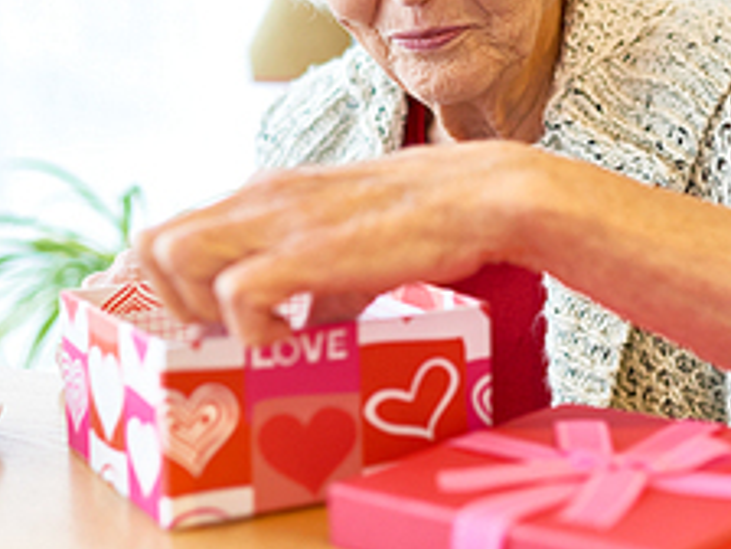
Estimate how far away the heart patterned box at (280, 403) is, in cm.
62.5
